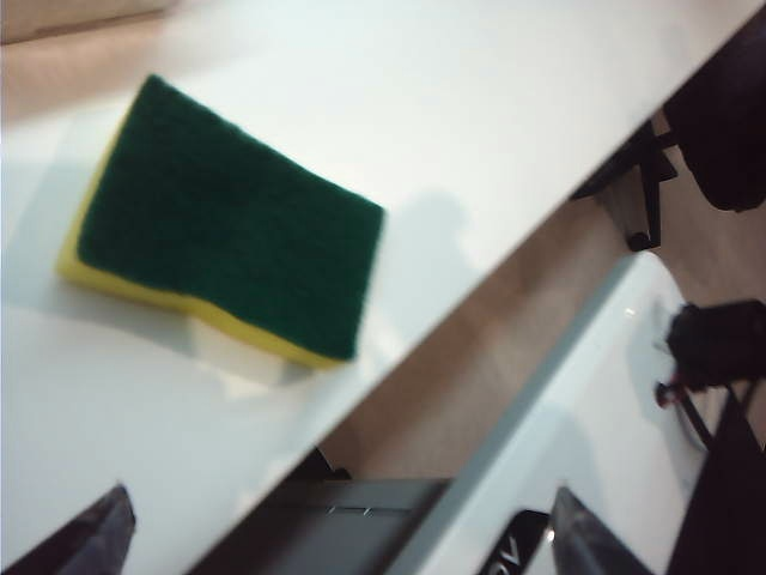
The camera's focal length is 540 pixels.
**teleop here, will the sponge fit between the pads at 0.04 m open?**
no

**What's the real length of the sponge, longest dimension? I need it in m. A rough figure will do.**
0.10 m

